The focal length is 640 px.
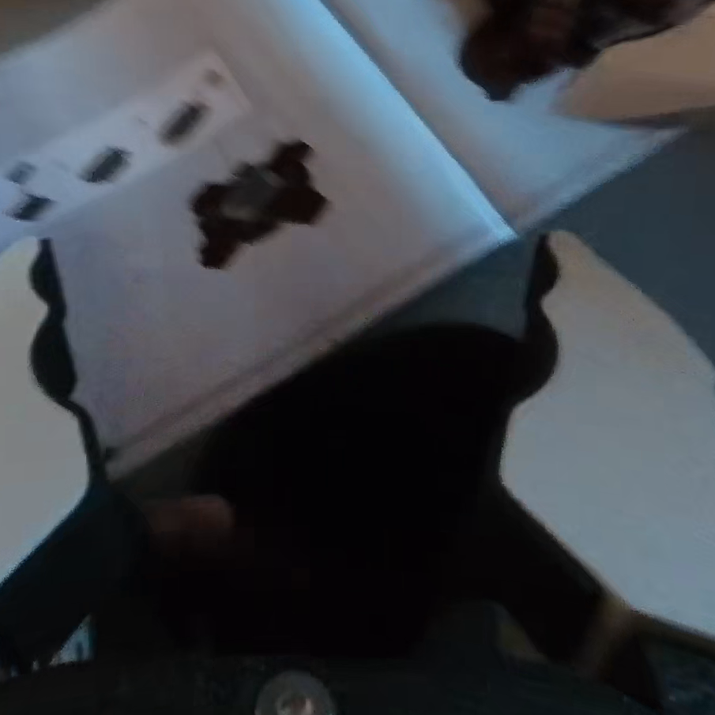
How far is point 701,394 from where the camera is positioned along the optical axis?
0.294 feet

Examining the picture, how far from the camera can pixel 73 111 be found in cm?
23.2

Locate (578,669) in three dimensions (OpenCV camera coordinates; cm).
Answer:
(2.2, 3.1, 7.4)

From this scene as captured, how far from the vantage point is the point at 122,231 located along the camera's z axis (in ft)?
0.728

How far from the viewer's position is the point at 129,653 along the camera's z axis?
0.059 metres

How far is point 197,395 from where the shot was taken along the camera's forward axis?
0.210m

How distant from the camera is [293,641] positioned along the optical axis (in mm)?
182

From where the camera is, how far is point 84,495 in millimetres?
72

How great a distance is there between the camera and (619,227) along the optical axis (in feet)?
0.748

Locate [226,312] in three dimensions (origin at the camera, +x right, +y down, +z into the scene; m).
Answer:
(-0.047, -0.018, 0.217)

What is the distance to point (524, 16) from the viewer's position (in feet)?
0.785
